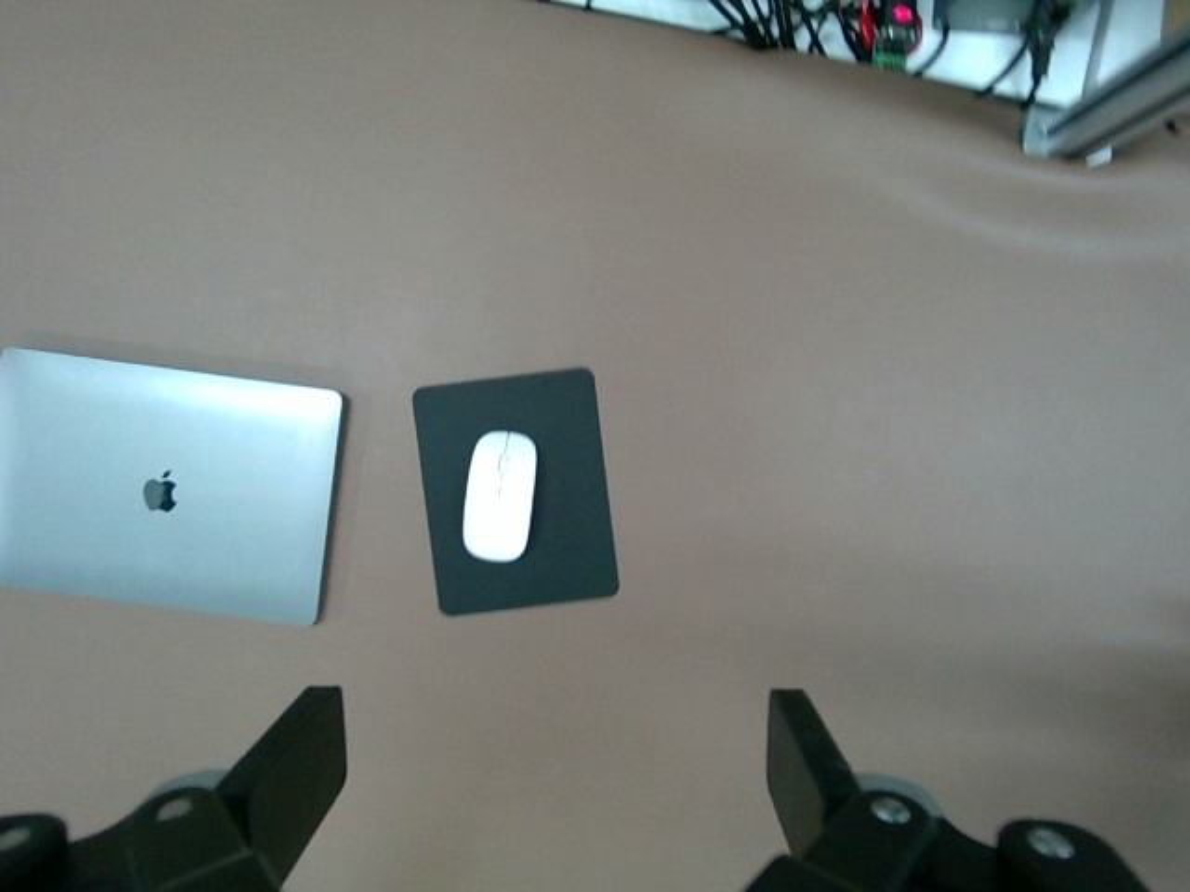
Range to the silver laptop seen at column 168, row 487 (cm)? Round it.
About 63 cm.
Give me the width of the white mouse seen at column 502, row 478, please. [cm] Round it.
About 6 cm.
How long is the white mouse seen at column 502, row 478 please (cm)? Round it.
About 12 cm.
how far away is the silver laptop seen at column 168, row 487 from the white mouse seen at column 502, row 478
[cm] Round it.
About 30 cm.
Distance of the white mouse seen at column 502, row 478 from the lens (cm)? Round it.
About 63 cm.
